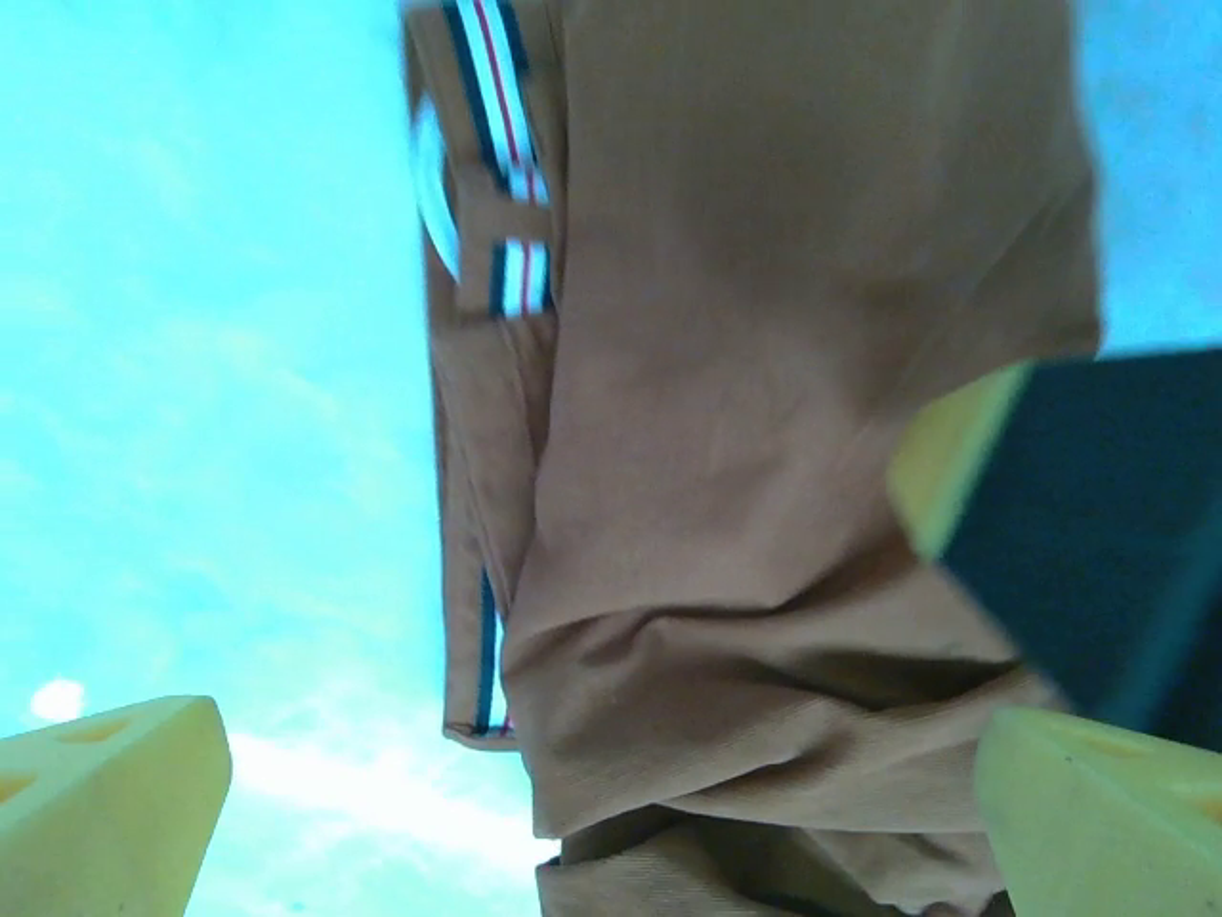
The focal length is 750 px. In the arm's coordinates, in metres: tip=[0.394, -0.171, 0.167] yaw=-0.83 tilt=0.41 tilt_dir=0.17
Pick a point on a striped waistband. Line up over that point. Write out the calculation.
Striped waistband: pixel (501, 163)
Spot straight below the gripper: (495, 518)
Error right in the picture ≈ 0.003 m
Error up in the picture ≈ 0.112 m
Picture right, in the arm's axes = (cos(yaw), sin(yaw)) = (cos(-0.83), sin(-0.83)) = (0.675, -0.738)
Picture up, in the arm's axes = (-sin(yaw), cos(yaw)) = (0.738, 0.675)
Move = error right × picture right + error up × picture up = 0.003 × (0.675, -0.738) + 0.112 × (0.738, 0.675) = (0.085, 0.073) m
Target = tip + move = (0.394, -0.171) + (0.085, 0.073) = (0.479, -0.098) m
Distance to move = √(0.085² + 0.073²) = 0.112 m
Already lined up (within 0.02 m)? 0.112 ≥ 0.02, so no
